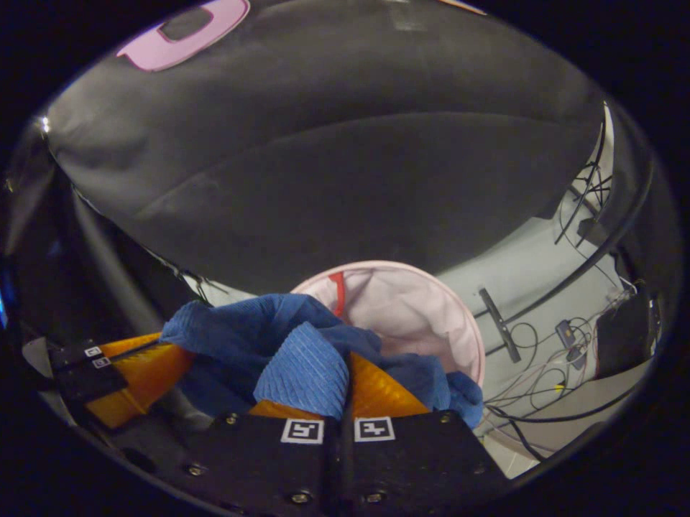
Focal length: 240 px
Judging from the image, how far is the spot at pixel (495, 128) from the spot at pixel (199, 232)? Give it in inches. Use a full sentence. In the real scene, the spot at pixel (495, 128) and the spot at pixel (199, 232) are separated by 27.3 inches, point to point.
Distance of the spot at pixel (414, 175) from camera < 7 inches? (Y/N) N
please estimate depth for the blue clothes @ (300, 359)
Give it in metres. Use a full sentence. In camera coordinates, the blue clothes @ (300, 359) has a depth of 0.109 metres.
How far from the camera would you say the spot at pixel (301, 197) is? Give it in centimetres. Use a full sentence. Seen from the camera, the spot at pixel (301, 197) lies at a depth of 43.9 centimetres.
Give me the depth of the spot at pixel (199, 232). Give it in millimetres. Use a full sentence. The distance between the lens and the spot at pixel (199, 232) is 465 millimetres.
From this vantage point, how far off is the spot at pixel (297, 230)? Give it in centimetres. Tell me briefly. The depth of the spot at pixel (297, 230) is 51.8 centimetres.
